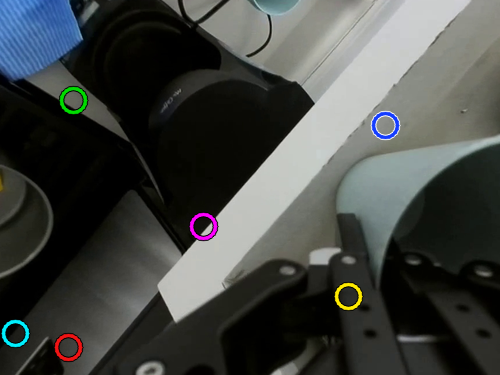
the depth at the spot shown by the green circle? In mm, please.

I'd estimate 650 millimetres.

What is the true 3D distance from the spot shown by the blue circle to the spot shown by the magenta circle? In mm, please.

~296 millimetres

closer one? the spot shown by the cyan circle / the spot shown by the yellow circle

The closer one is the spot shown by the yellow circle.

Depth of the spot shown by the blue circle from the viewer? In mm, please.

Roughly 241 millimetres.

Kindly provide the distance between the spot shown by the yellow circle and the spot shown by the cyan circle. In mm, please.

roughly 735 millimetres

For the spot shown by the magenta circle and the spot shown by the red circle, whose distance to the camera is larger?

The spot shown by the red circle is more distant.

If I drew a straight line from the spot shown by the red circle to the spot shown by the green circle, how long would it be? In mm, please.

Looks like 355 millimetres.

